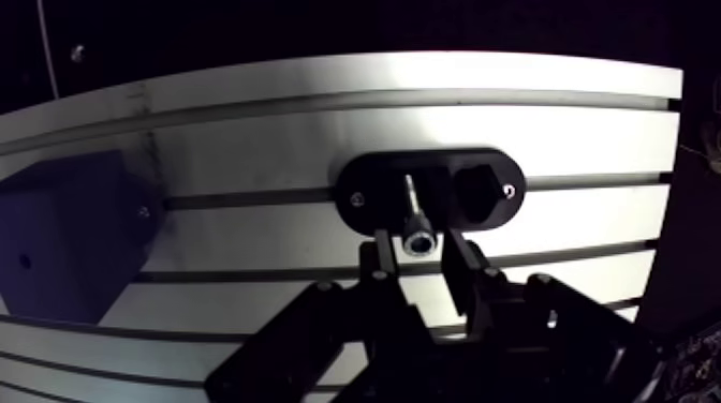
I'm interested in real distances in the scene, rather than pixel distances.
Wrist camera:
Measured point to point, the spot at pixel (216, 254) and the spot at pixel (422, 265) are 4.9 in apart.
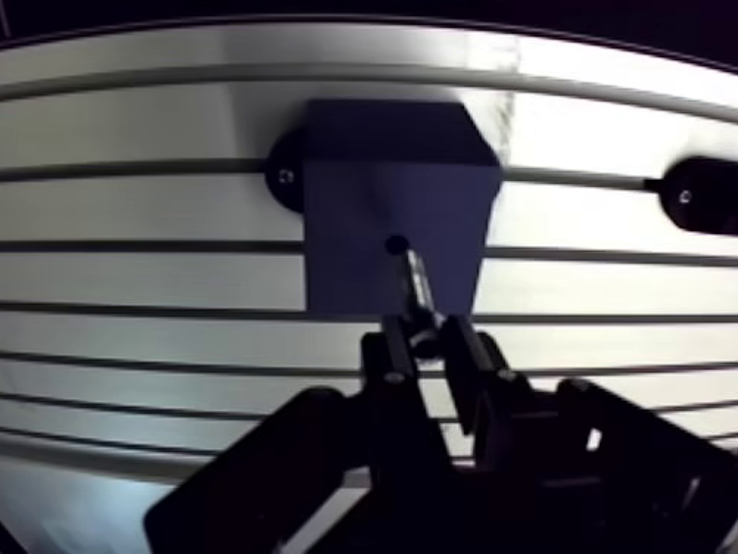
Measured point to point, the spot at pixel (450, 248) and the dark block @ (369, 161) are 2.0 in apart.
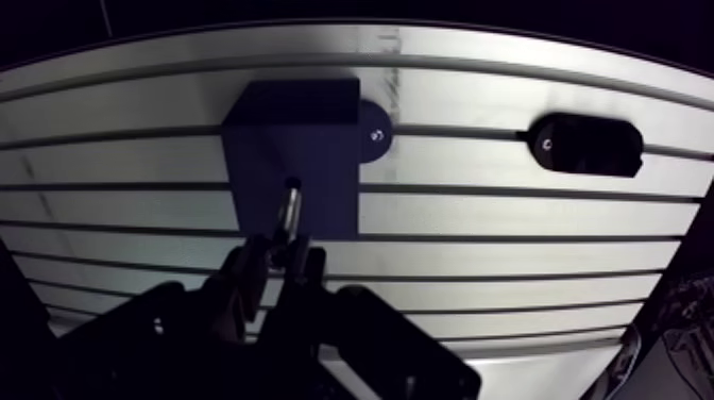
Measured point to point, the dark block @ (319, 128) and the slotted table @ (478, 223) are 7.1 in apart.
